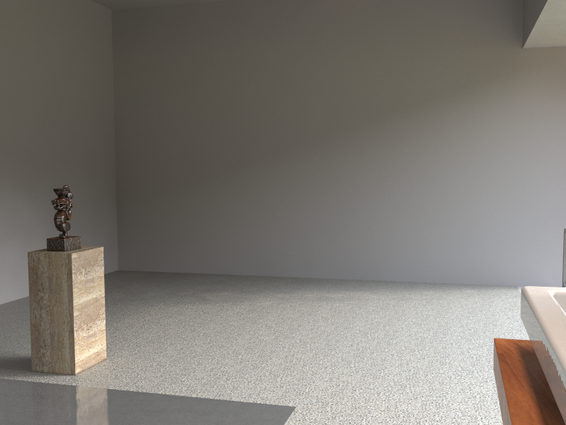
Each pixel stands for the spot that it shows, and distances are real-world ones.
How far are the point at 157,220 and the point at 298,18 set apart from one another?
108 inches

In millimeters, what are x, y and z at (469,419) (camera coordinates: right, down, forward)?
(859, 956, 2887)

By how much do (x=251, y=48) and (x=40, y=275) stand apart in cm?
400

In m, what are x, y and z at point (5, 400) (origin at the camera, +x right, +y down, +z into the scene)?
(-1.40, 0.95, 3.18)

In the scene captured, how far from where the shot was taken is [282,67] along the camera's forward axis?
6725 millimetres

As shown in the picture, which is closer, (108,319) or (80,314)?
(80,314)

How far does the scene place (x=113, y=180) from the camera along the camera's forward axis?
23.9 feet

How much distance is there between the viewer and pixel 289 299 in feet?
18.6

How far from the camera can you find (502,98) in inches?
242

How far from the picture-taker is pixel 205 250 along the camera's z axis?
23.3 feet

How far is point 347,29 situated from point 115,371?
4.34 metres

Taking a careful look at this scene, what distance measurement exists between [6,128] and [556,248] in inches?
207

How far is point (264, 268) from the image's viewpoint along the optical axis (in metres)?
6.93

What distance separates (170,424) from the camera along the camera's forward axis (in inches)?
113

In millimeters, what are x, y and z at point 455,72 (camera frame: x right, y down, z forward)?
(1717, -1389, 6255)

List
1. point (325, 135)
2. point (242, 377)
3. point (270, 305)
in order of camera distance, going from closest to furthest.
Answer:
point (242, 377) → point (270, 305) → point (325, 135)

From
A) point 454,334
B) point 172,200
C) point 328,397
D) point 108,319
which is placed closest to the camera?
point 328,397

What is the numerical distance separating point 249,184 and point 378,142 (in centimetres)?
147

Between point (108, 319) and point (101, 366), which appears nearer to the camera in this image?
point (101, 366)

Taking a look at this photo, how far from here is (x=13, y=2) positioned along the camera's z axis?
222 inches

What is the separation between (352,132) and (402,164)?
615mm

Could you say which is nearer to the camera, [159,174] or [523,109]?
[523,109]

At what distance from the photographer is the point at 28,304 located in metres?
5.50
